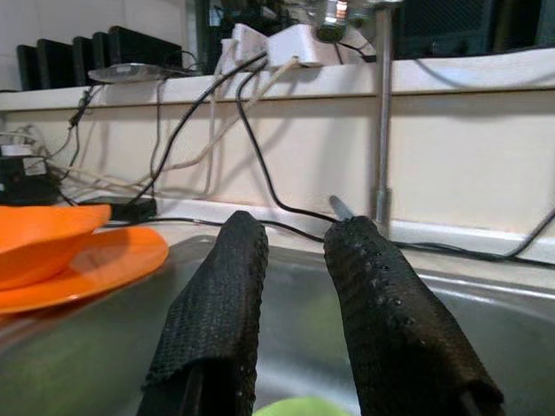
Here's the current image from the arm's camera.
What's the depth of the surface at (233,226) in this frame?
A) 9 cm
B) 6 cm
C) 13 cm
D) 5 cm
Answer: A
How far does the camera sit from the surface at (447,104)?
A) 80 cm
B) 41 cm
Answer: B
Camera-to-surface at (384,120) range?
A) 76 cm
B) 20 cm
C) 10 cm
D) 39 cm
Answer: D
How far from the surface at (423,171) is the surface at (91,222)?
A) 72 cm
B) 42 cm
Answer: B
